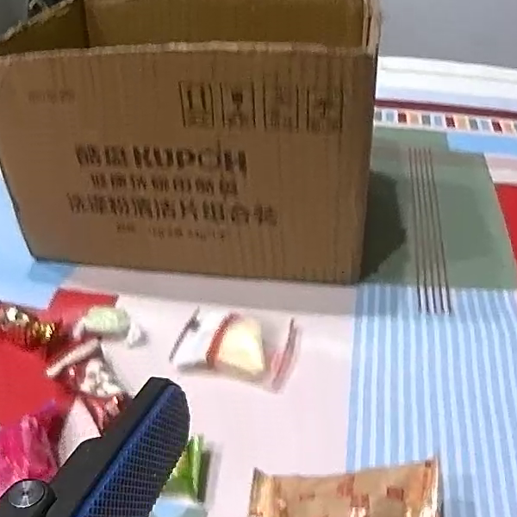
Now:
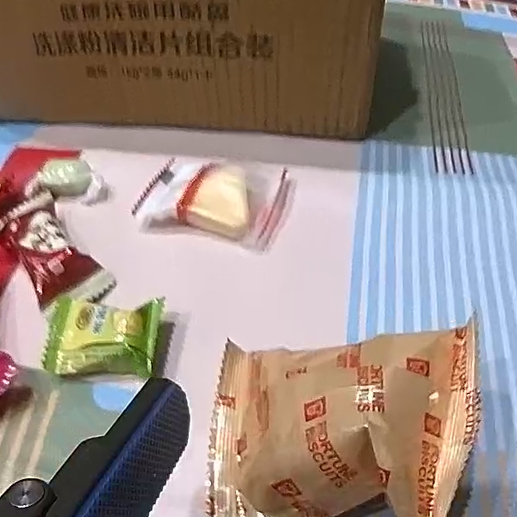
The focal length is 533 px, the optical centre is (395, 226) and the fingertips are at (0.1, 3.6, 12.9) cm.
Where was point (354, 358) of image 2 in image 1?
[349, 487]
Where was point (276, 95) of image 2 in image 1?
[281, 252]
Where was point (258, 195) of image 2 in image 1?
[271, 344]
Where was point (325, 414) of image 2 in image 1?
out of view
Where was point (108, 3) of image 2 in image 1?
[133, 176]
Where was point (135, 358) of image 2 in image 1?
[184, 484]
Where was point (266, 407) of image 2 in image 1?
out of view
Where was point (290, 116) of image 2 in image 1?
[295, 268]
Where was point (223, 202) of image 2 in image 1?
[244, 352]
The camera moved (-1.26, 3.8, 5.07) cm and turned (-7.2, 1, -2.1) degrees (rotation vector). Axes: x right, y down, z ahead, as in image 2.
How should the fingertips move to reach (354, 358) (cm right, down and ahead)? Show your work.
In image 1: (349, 487)
Lens distortion: too large to triangulate
Depth ≈ 14.2 cm
Right of the camera = (x - centre x) × depth / focal length = (354 - 395) × 14.2 / 533 = -1.1 cm
Down from the camera = (y - centre y) × depth / focal length = (358 - 226) × 14.2 / 533 = 3.5 cm
Offset = (right, down, depth) - fingertips = (-1.1, 3.5, 14.2) - (0.1, 3.6, 12.9) = (-1.2, -0.1, 1.3) cm
Would the fingertips close on that exact spot? maybe
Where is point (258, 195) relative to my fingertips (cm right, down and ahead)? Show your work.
In image 1: (271, 344)
Lens distortion: too large to triangulate
Depth ≈ 22.2 cm
Right of the camera ≈ -5.9 cm
Down from the camera ≈ -1.3 cm
Offset = (right, down, depth) - fingertips = (-5.9, -1.3, 22.2) - (0.1, 3.6, 12.9) = (-6.0, -4.9, 9.3) cm
Would the fingertips close on that exact spot? no
